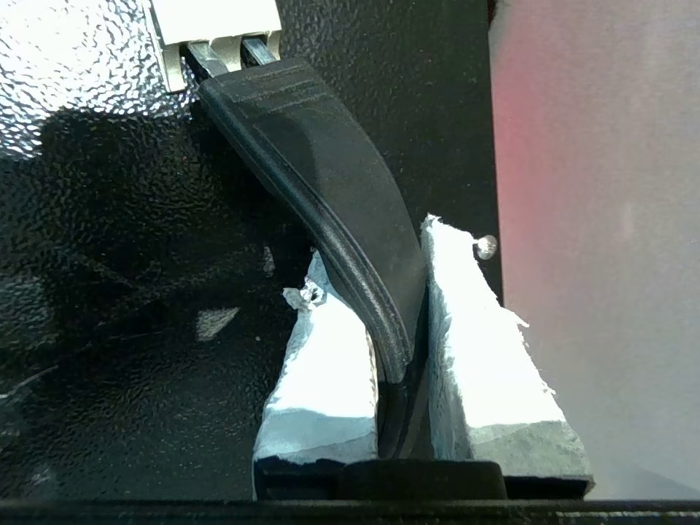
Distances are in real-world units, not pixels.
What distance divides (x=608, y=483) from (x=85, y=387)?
1.403 feet

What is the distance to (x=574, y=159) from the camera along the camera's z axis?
309 millimetres

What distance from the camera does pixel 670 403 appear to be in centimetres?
31.7

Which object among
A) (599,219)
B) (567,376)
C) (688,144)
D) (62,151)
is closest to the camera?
(62,151)

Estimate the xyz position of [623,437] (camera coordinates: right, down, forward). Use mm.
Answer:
(216, 138, 365)

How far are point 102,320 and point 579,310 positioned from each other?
33.1cm

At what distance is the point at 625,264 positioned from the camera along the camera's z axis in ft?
1.00

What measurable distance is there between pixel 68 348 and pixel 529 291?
1.147 feet

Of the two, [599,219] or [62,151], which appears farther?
[599,219]

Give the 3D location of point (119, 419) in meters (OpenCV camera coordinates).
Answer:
(-0.072, 0.049, 0.146)

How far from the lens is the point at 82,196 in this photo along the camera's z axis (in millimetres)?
127

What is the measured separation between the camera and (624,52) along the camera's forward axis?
10.08 inches

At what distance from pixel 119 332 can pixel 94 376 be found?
15mm

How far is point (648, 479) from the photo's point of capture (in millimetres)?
360

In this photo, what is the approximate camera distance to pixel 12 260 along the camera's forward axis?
123 millimetres

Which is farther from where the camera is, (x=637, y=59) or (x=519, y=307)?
(x=519, y=307)

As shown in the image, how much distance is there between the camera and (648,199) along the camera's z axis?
27.6cm

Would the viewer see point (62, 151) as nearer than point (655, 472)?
Yes

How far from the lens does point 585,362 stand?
37.1cm

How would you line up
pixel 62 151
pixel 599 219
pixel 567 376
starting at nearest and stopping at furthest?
1. pixel 62 151
2. pixel 599 219
3. pixel 567 376

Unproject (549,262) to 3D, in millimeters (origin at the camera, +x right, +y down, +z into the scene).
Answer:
(155, 0, 365)

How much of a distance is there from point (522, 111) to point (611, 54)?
7.4cm

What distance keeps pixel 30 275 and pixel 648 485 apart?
434 millimetres
